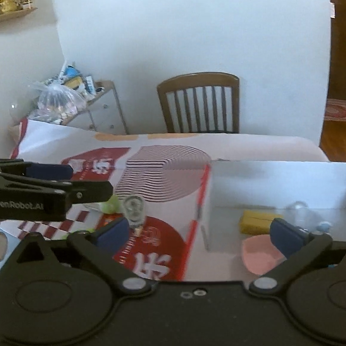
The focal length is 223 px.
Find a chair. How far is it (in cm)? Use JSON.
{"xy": [201, 102], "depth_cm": 124.9}
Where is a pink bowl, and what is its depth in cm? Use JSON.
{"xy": [260, 255], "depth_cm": 32.2}
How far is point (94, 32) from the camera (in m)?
1.04
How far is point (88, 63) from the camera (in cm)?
117.8
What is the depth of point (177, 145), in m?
0.62
